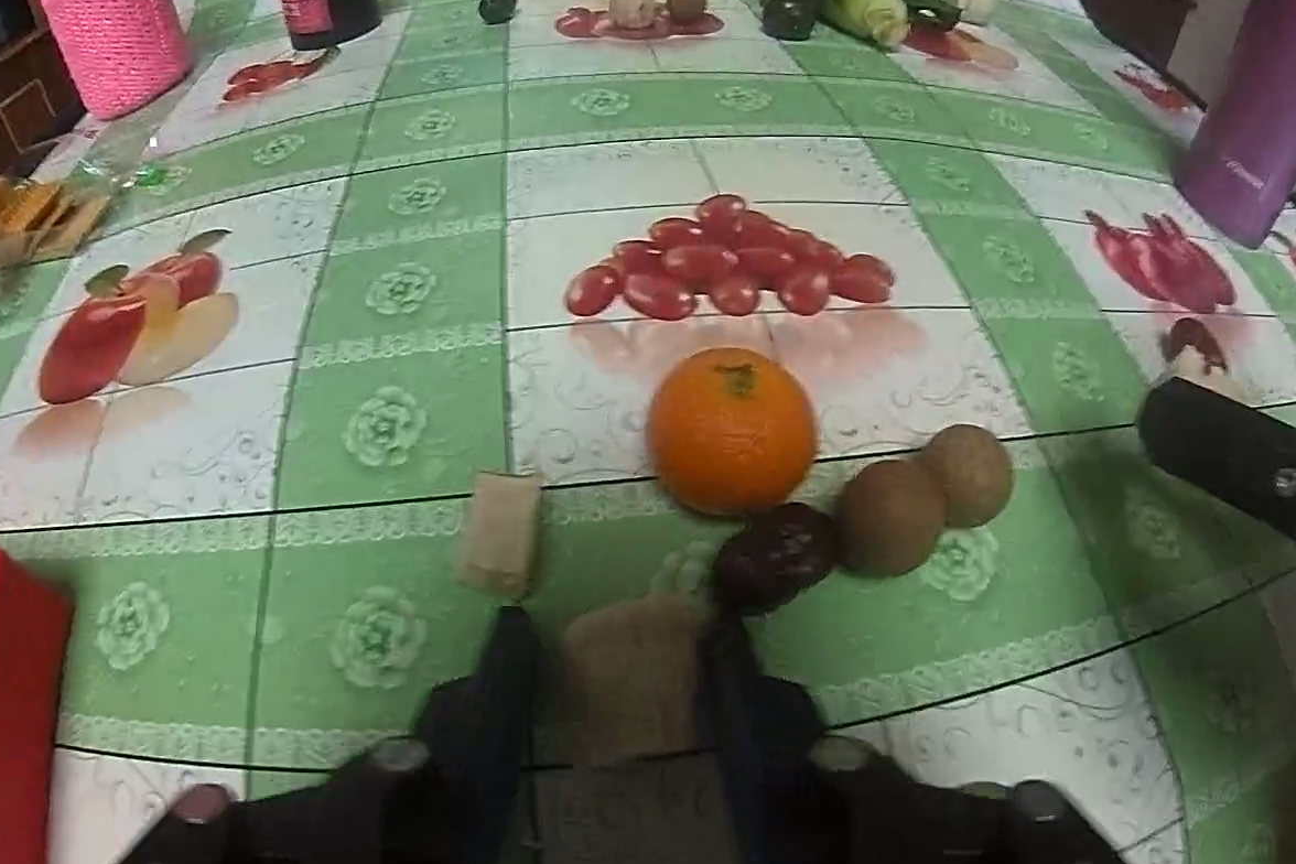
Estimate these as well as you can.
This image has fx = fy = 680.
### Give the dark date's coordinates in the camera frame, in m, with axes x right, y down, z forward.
[0.029, 0.020, 0.123]

